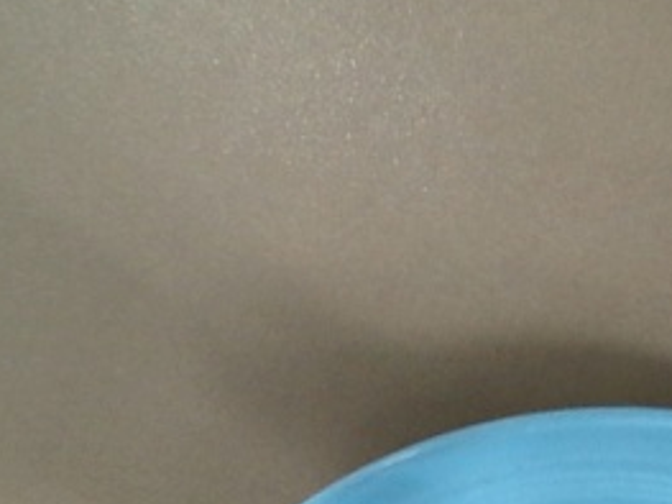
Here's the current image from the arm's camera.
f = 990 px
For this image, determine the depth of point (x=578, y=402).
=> approximately 196 millimeters
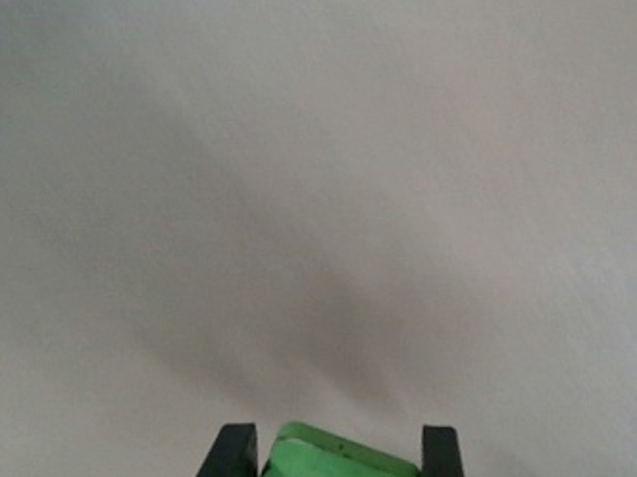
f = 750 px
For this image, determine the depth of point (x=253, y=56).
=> approximately 189 millimeters
